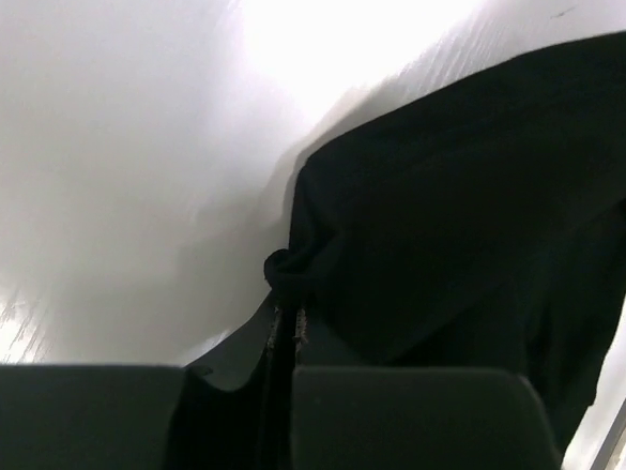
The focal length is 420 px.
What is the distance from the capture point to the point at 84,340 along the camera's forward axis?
4.83 inches

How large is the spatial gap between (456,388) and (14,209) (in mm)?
118

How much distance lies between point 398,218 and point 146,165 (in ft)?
0.27

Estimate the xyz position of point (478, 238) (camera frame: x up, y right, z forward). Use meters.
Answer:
(-0.001, 0.062, 0.156)

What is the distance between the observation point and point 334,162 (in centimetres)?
14.4

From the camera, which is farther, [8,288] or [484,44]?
[484,44]

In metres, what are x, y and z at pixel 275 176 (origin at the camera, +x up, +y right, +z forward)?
(0.019, -0.012, 0.140)

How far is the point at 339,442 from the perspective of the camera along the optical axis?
30 mm

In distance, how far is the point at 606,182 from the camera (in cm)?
17.1

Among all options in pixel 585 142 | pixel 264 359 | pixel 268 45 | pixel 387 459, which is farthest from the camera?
pixel 585 142

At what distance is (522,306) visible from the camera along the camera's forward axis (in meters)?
0.20

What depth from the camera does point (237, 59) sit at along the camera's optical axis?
0.13 metres

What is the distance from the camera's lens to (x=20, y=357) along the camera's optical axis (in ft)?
0.38

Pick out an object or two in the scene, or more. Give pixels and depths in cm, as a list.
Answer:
- clothing [471,196]: 15.5 cm

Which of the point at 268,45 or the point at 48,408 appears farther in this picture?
the point at 268,45

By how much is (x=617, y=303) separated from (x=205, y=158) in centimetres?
24.4

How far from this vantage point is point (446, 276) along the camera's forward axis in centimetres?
15.4

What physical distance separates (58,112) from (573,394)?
0.892 ft
